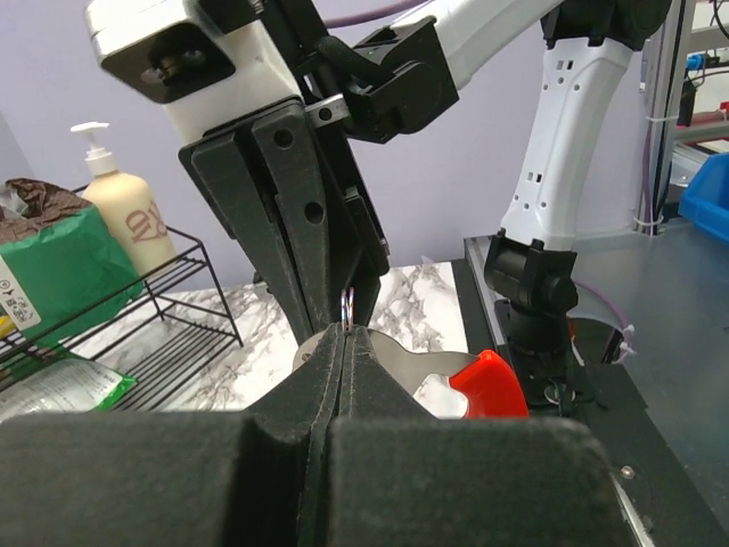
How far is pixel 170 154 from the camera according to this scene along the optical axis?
75.0cm

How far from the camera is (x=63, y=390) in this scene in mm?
464

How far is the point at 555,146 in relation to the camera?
1.368 ft

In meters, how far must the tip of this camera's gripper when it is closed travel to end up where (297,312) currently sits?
0.044

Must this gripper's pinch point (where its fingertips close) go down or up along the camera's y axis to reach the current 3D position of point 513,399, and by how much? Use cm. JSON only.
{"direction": "down", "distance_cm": 2.4}

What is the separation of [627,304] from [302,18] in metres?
0.538

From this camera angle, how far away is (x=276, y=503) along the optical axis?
2.00 inches

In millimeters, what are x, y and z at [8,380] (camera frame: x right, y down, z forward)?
(-368, 104, 453)

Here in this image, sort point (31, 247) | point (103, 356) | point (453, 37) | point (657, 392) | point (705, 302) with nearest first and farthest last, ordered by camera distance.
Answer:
point (453, 37) < point (31, 247) < point (657, 392) < point (705, 302) < point (103, 356)

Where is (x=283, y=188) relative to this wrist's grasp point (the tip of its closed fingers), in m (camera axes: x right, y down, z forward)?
(-0.029, -0.056, 0.037)

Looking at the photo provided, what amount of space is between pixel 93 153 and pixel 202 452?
0.585 meters

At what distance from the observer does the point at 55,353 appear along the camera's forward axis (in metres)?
0.458

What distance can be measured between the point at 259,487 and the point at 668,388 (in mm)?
531

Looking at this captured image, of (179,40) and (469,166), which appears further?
(469,166)

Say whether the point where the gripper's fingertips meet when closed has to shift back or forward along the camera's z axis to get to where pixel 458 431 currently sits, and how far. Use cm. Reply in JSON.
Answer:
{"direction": "back", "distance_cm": 11.6}

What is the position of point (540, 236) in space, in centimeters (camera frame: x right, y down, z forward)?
(17.0, -4.2, 43.8)

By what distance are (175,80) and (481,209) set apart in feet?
2.172

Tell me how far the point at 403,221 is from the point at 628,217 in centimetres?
37.9

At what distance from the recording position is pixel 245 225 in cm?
19.1

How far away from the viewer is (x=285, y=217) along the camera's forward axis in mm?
189

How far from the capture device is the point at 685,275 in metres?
0.618

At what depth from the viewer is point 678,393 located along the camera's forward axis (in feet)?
1.471

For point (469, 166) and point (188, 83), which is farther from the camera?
point (469, 166)

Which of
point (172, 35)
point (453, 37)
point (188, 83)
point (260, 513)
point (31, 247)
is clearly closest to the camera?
point (260, 513)

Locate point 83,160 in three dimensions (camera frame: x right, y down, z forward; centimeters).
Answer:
(-49.1, -20.5, 76.4)

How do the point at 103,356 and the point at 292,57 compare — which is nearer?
the point at 292,57

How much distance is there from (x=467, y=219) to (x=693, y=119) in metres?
0.812
